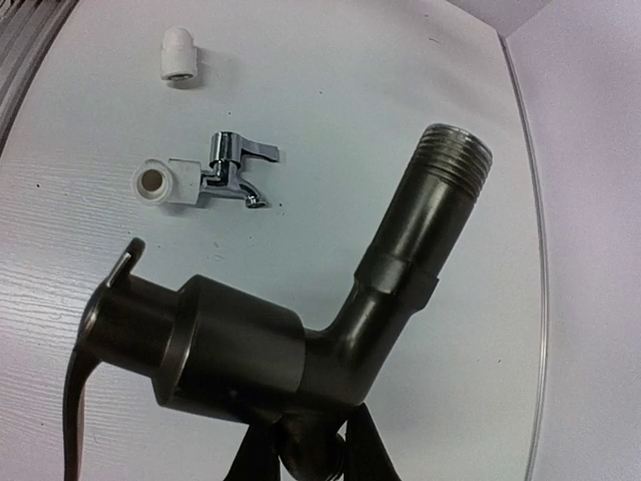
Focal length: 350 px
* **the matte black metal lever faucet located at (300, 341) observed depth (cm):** 7.6
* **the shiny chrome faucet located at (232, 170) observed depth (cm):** 29.9
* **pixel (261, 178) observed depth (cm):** 32.9
